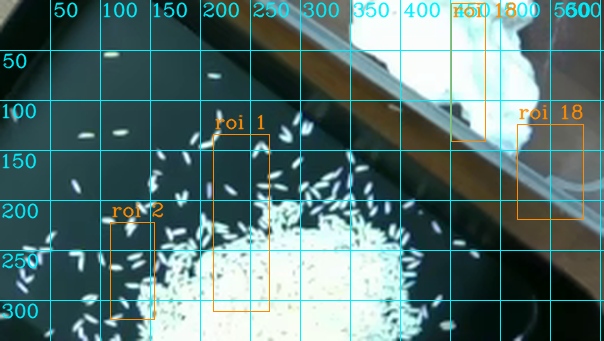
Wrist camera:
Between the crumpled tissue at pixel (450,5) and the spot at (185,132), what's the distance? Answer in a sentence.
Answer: Between the crumpled tissue at pixel (450,5) and the spot at (185,132), the distance is 0.122 m.
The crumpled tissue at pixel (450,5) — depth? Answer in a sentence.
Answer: The camera sees the crumpled tissue at pixel (450,5) at a depth of 0.302 m.
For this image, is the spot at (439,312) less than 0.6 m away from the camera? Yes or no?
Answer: yes
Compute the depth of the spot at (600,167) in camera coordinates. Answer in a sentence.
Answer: The camera is separated from the spot at (600,167) by 0.353 m.
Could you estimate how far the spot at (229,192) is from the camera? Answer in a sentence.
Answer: Seen from the camera, the spot at (229,192) lies at a depth of 0.331 m.
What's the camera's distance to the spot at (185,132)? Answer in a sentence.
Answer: The camera depth at the spot at (185,132) is 0.326 m.
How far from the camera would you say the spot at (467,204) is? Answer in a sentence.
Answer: The picture puts the spot at (467,204) at a depth of 0.341 m.
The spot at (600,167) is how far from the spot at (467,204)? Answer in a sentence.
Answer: The direct distance between the spot at (467,204) and the spot at (600,167) works out to 0.063 m.
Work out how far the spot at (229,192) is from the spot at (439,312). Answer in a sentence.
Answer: The spot at (439,312) lies at a distance from the spot at (229,192) of about 0.108 m.
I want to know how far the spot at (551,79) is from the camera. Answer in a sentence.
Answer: Seen from the camera, the spot at (551,79) lies at a depth of 0.347 m.
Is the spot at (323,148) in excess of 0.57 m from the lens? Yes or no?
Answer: no
